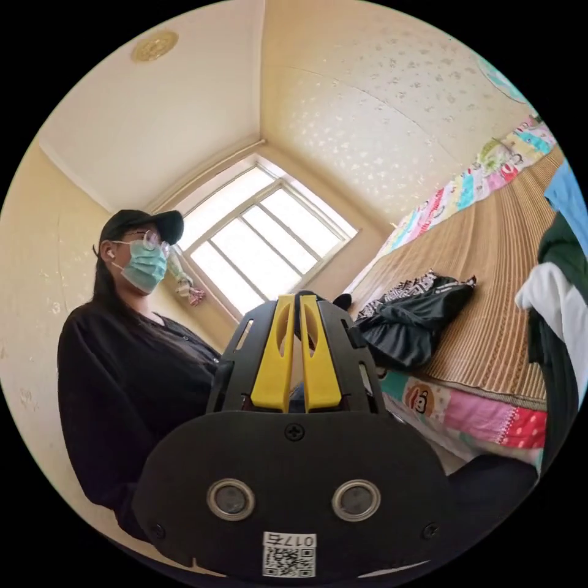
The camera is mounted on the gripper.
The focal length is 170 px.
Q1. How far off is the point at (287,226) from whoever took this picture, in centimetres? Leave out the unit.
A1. 217.0

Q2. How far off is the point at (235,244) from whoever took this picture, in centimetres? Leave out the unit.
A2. 212.9

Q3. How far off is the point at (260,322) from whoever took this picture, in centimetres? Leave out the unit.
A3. 9.2

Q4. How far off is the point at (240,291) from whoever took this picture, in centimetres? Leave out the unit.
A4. 201.2

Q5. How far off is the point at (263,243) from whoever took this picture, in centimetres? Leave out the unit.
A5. 212.5

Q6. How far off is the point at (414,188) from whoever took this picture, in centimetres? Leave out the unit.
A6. 121.3

